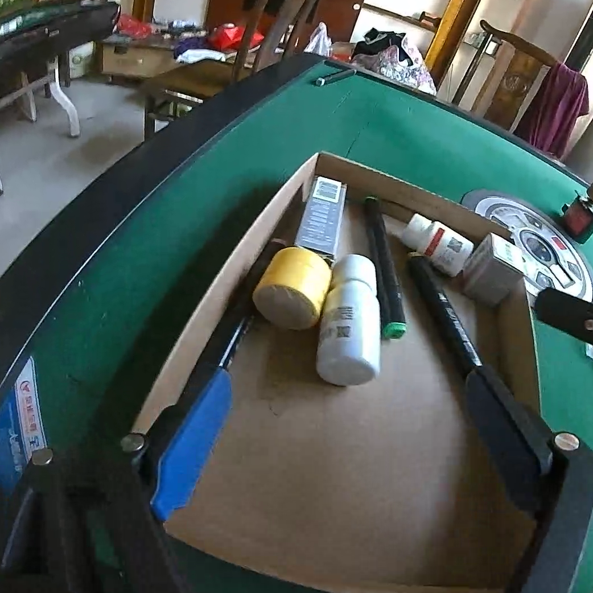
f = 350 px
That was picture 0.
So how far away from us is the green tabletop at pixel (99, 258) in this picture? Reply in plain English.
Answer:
Looks like 20.2 cm.
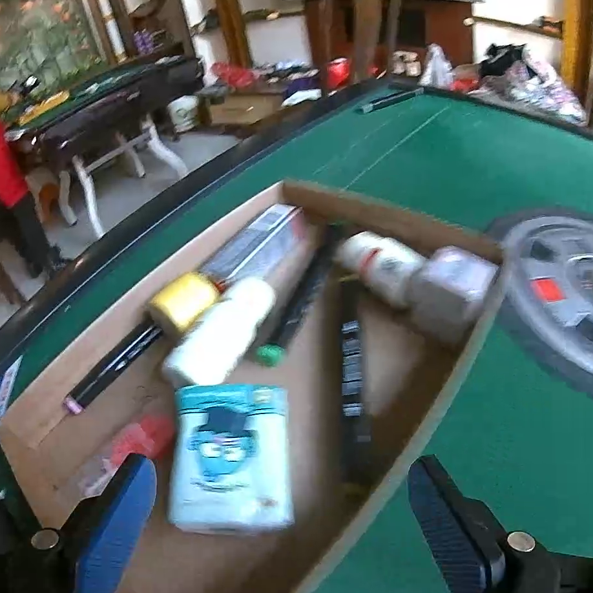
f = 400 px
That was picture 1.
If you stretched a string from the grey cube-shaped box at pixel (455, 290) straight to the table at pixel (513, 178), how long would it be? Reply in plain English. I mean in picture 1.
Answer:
About 27.1 cm, straight-line.
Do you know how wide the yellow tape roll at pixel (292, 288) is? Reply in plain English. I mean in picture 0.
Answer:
Roughly 3.8 cm.
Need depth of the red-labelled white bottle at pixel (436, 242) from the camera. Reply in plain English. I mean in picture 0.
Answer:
Its depth is about 27.2 cm.
